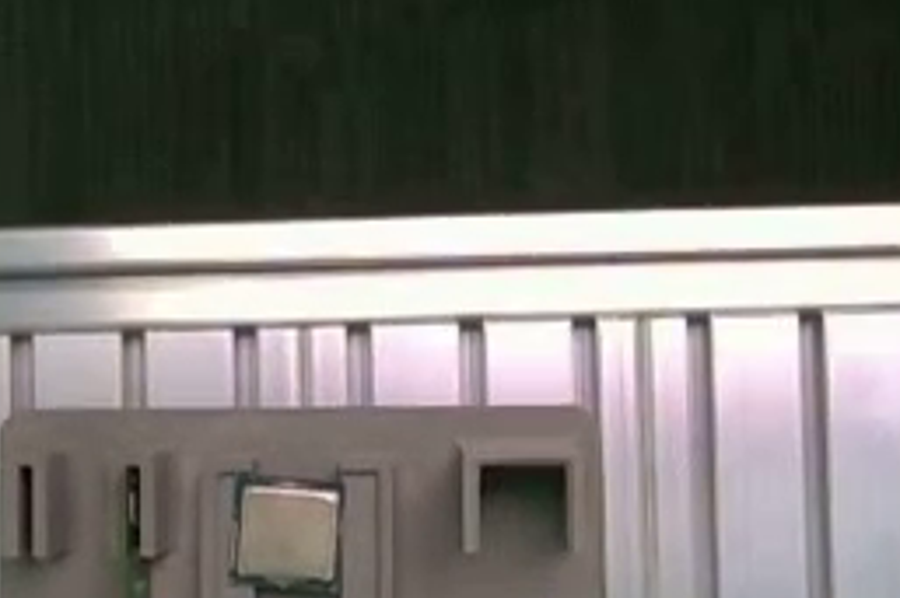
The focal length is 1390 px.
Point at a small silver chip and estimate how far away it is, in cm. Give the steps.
Position in the image: (288, 519)
Edges: (284, 585), (289, 480)
Size in the image = √((289 - 284)² + (585 - 480)²) = 105 px
Physical size ≈ 3.5 cm
Depth = focal length · physical size / size in the image = 1390 · 3.5 / 105 = 46.3 cm
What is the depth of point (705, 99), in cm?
130.7
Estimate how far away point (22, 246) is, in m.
0.486
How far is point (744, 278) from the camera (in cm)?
48.8
